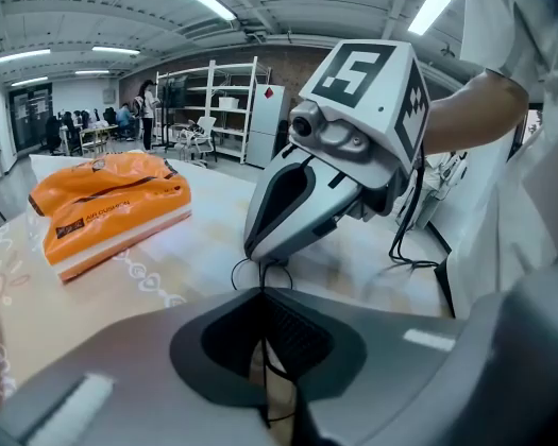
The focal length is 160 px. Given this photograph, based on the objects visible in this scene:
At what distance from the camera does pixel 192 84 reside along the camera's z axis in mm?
2583

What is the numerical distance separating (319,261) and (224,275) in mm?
102

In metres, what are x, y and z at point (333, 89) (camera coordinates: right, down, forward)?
(0.041, -0.092, 0.089)

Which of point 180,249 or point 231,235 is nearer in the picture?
point 180,249

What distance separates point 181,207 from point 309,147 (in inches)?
5.96

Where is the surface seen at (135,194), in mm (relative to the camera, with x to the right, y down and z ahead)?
(-134, -25, 113)

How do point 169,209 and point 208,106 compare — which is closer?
point 169,209

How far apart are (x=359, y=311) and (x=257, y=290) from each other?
67 millimetres

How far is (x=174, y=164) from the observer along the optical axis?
31.7cm

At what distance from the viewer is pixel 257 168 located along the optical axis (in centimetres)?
299.2

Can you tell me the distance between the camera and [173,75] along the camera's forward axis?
231.9cm

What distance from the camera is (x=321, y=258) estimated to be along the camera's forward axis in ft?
0.59

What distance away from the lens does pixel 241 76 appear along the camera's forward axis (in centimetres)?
251.9

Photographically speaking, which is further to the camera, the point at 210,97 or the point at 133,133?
the point at 133,133

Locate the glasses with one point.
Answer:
(257, 280)

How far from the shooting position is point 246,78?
2.52 m

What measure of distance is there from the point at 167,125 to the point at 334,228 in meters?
4.21

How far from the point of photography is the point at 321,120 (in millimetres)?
108
